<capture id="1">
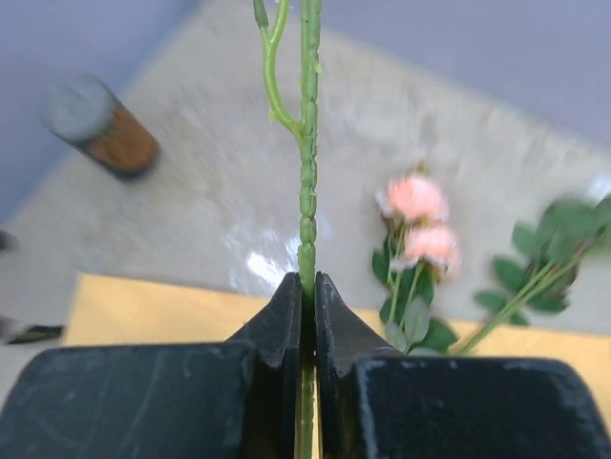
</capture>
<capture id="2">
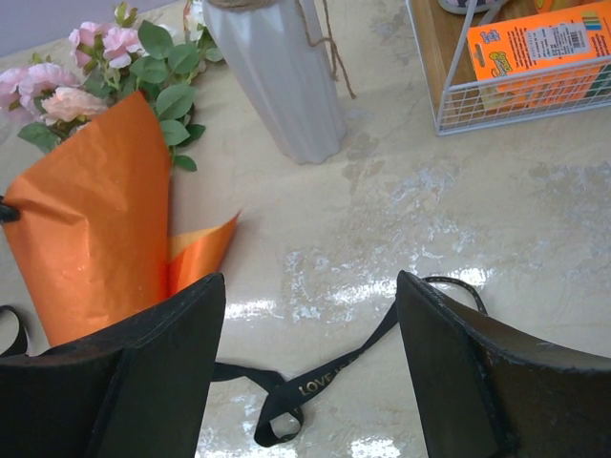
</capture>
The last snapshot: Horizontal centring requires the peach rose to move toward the right.
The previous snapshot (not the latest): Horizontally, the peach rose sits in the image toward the right.
